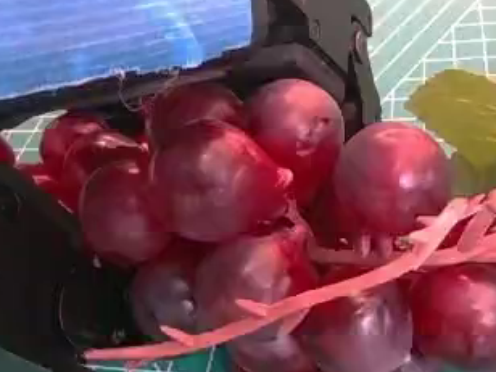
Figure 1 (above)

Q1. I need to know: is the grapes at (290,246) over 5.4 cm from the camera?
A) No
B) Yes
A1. B

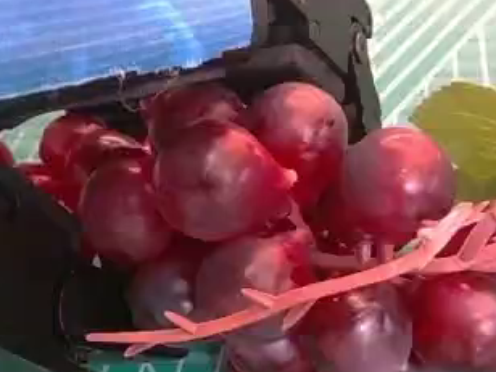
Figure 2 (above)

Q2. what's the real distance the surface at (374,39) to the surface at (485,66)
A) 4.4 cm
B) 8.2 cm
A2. A

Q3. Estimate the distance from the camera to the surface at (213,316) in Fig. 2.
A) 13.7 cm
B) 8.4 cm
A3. B

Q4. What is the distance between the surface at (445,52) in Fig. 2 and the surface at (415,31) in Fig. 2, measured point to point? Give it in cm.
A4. 1.9 cm

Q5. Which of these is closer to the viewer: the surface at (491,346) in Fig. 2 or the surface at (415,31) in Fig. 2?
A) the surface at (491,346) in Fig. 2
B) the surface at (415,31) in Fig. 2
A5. A

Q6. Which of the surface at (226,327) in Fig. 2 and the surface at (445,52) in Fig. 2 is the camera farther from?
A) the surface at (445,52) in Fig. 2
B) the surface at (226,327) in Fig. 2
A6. A

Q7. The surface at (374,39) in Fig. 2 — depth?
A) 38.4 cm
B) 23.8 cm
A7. B

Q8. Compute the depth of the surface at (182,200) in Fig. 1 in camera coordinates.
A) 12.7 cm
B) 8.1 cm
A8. B

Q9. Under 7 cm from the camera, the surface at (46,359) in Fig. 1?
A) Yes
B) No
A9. B

